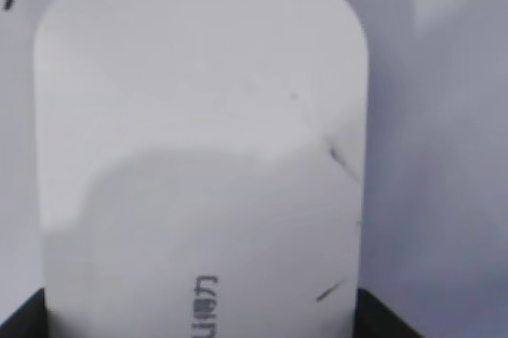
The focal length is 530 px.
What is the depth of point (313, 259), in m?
0.10
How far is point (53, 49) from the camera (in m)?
0.09
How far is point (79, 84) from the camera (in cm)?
9.2
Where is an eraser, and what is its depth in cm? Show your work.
Pixel: (203, 185)
Edges: (41, 230), (360, 230)
Size in pixels = 360 - 41 = 319 px
Actual size: about 5.9 cm
Distance from the camera = focal length * actual size / size in pixels = 530 * 5.9 / 319 = 9.8 cm
